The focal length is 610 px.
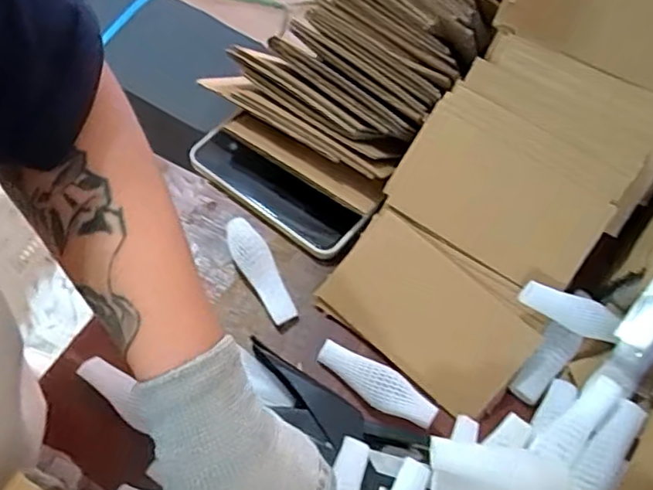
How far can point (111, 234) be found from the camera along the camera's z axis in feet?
0.94

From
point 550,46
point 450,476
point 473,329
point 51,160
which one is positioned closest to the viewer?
point 51,160

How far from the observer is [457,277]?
0.44 meters

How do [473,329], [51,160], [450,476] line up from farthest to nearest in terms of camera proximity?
[473,329] > [450,476] > [51,160]

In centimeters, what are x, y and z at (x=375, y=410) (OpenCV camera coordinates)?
(3.3, 11.1, 41.4)

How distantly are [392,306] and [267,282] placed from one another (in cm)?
9.3

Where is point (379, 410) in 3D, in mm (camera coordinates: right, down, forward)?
(36, 110, 411)

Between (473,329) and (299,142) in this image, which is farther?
(299,142)

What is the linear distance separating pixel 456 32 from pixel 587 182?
0.16 m

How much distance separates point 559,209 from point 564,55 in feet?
0.41

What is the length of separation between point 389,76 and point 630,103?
178 millimetres

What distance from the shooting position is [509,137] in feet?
1.48

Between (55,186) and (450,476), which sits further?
(450,476)

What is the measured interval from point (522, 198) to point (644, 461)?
0.19 m

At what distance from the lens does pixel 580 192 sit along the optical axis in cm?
43.1

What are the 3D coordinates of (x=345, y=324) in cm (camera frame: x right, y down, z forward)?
(1.4, 5.7, 44.4)

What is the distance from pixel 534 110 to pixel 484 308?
0.15 meters

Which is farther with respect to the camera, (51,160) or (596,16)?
(596,16)

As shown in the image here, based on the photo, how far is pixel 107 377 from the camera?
1.360ft

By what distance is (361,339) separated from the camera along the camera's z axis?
1.439 ft

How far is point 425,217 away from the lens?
45.3 centimetres

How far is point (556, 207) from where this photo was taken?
0.43 meters

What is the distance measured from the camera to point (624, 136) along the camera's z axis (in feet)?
1.43
